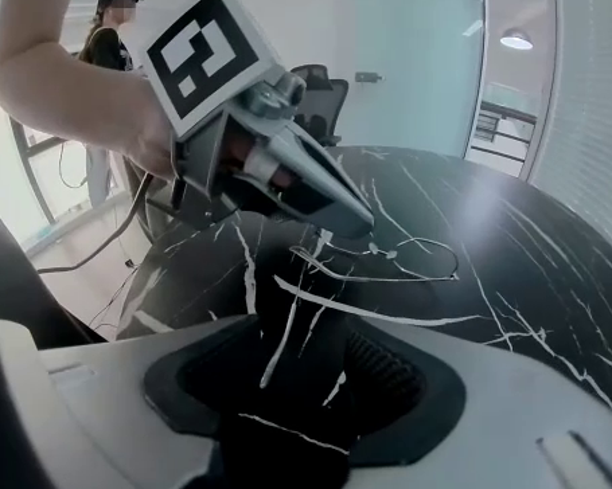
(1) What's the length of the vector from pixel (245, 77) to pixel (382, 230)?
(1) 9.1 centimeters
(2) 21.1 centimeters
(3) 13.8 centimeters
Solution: (2) 21.1 centimeters
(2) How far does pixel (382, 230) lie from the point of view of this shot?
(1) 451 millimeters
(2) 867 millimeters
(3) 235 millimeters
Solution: (3) 235 millimeters
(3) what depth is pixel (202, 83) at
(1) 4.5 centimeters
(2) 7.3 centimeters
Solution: (2) 7.3 centimeters
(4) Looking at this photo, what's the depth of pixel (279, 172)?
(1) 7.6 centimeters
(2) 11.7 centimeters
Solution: (2) 11.7 centimeters
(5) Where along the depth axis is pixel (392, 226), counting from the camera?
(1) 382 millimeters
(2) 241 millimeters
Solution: (2) 241 millimeters
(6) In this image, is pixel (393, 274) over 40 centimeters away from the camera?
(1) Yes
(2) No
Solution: (2) No
